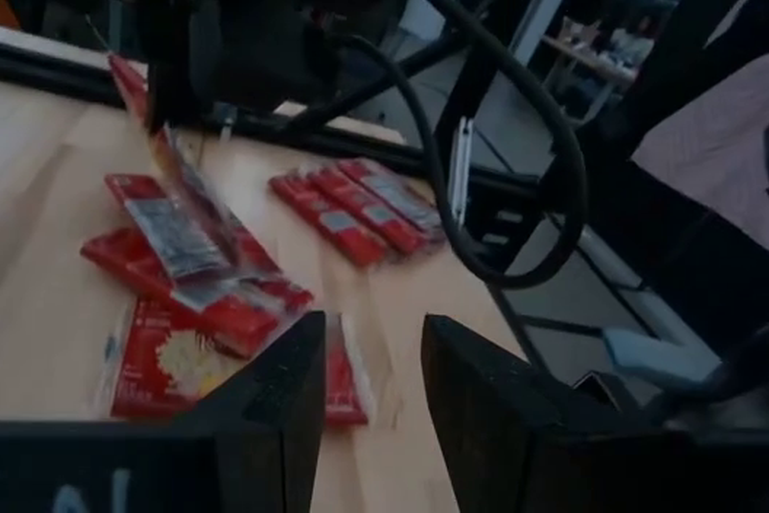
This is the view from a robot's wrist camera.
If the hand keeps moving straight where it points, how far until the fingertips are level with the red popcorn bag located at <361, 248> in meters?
0.351 m
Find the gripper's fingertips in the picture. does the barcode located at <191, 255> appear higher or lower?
higher
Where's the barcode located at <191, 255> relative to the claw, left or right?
left
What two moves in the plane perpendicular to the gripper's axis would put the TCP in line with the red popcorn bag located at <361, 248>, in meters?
0.012 m right; 0.100 m down
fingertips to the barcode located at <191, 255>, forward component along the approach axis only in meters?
0.244 m
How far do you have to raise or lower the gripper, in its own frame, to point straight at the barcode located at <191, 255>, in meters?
0.069 m down
